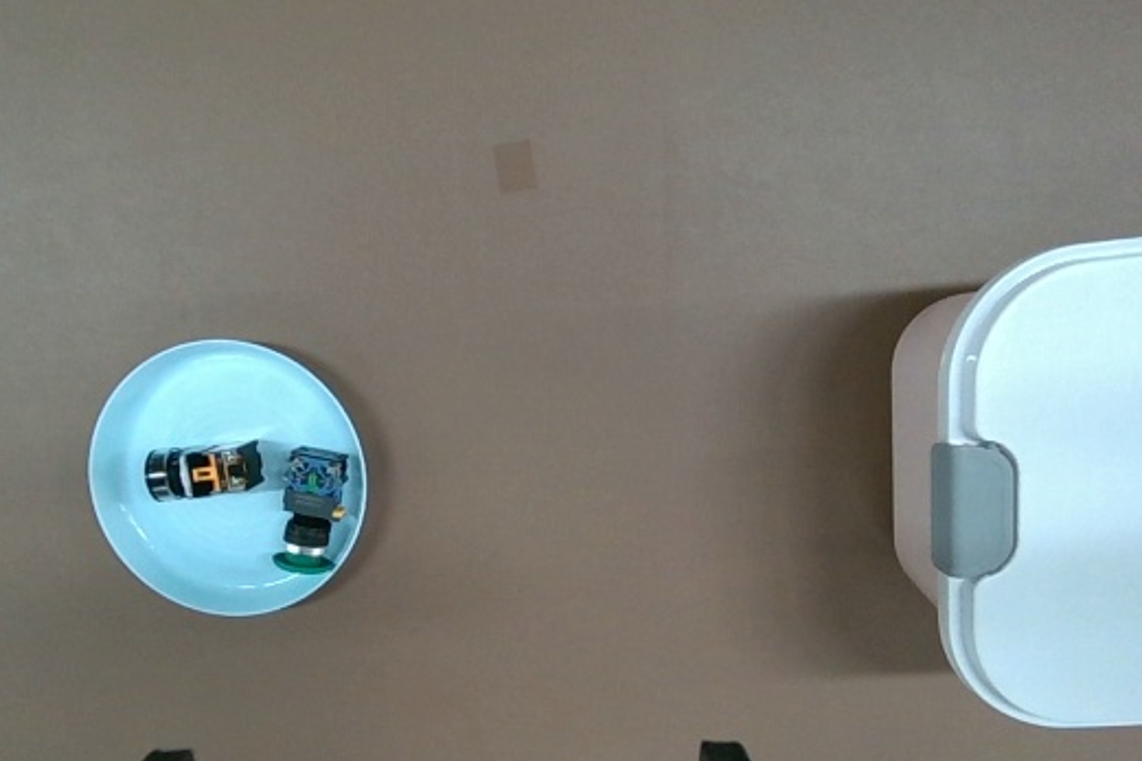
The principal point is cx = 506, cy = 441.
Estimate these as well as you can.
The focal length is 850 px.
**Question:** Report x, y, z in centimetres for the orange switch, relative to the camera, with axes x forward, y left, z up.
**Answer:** (53.9, 19.2, -2.0)

